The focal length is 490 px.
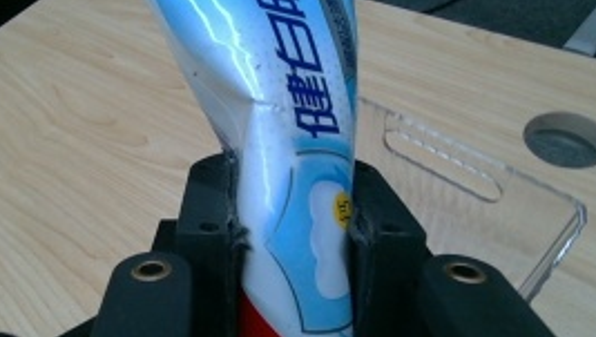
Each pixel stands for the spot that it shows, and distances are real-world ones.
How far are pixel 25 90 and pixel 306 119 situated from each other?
443 mm

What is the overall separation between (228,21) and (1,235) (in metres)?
0.333

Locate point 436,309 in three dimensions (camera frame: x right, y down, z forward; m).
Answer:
(0.019, 0.020, 0.070)

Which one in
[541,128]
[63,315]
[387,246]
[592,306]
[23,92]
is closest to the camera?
[387,246]

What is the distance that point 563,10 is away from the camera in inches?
54.18

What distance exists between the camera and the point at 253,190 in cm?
8.3

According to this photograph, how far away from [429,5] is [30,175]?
1.329 metres

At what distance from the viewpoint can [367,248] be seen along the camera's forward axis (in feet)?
0.259

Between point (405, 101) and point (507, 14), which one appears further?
point (507, 14)

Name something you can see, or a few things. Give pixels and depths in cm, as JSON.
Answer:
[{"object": "tube", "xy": [271, 79], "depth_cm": 8.7}]

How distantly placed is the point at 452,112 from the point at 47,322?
310 millimetres

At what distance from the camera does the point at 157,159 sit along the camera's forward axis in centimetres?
36.5

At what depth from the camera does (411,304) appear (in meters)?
0.081

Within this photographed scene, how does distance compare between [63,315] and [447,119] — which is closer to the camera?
[63,315]

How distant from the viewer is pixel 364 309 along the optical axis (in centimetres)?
8.1

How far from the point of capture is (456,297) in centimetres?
7.0

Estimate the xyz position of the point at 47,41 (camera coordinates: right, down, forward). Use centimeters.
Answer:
(-26.3, -13.5, 48.5)

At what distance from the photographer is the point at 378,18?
442 millimetres
